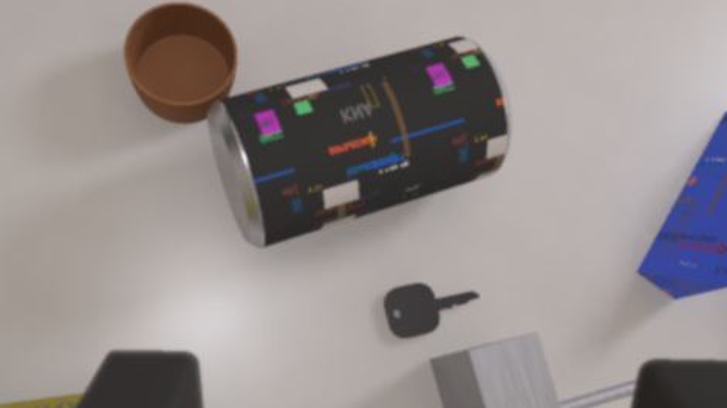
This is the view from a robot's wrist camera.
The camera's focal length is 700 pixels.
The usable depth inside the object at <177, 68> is 2.4 centimetres.
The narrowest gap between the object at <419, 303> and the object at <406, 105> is 3.9 centimetres.
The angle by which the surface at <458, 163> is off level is 57°.
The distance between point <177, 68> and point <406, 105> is 12.2 centimetres.
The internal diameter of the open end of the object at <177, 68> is 4.8 centimetres.
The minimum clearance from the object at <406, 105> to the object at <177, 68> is 0.7 centimetres.
